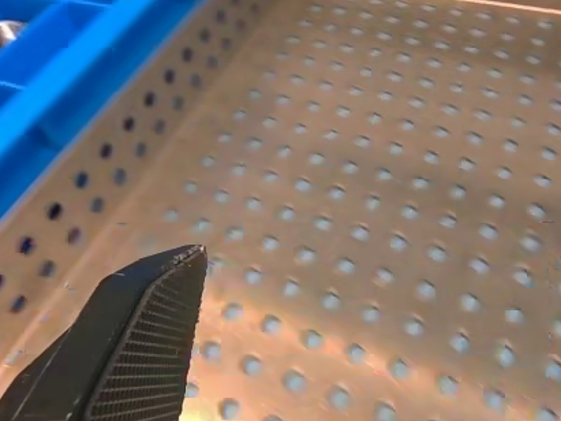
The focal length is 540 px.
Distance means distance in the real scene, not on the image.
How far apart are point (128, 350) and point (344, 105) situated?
22.3cm

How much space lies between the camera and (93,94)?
0.236 m

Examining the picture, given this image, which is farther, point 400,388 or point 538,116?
point 538,116

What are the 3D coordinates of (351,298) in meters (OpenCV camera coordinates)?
(0.028, 0.034, 0.210)

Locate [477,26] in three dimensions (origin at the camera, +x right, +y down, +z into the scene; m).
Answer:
(0.111, -0.104, 0.297)

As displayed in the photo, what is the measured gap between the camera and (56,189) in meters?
0.217

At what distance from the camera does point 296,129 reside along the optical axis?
0.272m

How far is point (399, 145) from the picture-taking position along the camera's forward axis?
25.6cm

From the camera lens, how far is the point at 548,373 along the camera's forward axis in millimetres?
180

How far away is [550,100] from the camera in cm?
25.7

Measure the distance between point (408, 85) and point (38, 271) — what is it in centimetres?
19.3

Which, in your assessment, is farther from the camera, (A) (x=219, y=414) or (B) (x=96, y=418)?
(A) (x=219, y=414)

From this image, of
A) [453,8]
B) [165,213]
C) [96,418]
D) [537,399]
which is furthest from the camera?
[453,8]

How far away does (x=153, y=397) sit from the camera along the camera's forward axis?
0.254 ft

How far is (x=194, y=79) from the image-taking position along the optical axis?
0.927 ft

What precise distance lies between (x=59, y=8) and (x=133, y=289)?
25.6cm

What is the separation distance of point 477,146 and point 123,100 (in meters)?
0.161

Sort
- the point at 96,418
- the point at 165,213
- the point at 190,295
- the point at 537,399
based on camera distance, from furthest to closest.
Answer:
1. the point at 165,213
2. the point at 537,399
3. the point at 190,295
4. the point at 96,418

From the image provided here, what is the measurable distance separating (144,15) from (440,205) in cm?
16.0

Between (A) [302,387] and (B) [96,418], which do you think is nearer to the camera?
(B) [96,418]

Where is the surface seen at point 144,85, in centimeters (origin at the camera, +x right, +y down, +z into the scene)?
(-6.2, -5.7, 24.9)

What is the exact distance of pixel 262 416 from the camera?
7.41 inches

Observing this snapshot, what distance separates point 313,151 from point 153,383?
194 millimetres
